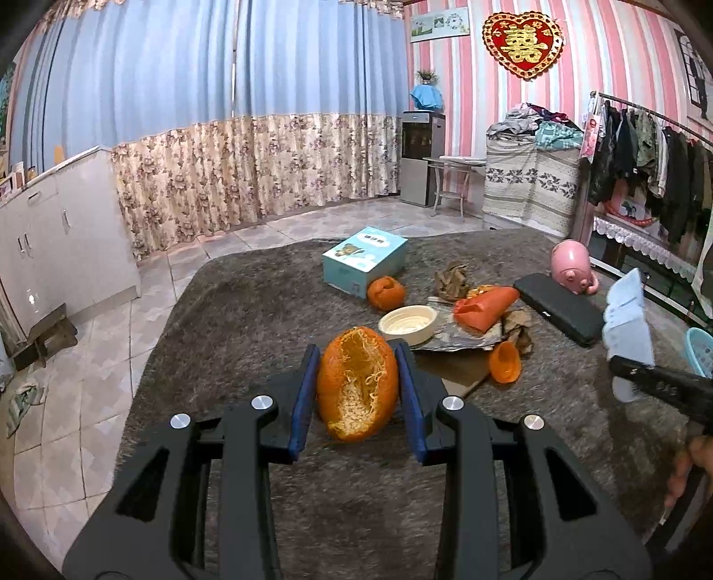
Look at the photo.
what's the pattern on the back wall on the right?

it has vertical stripes in pink, red and white.

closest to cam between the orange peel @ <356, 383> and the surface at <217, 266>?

The orange peel @ <356, 383>.

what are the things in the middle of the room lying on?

they're lying on a dark, fuzzy grey-brown covering.

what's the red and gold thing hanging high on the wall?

a heart-shaped decoration with a chinese character

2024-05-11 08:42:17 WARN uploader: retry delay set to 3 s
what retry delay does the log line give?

3 s

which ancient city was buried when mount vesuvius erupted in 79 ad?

pompeii

